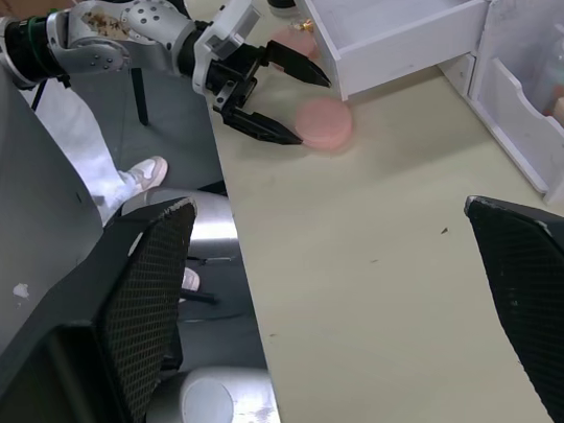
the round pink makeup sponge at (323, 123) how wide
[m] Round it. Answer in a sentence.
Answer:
The round pink makeup sponge at (323, 123) is approximately 0.05m in width.
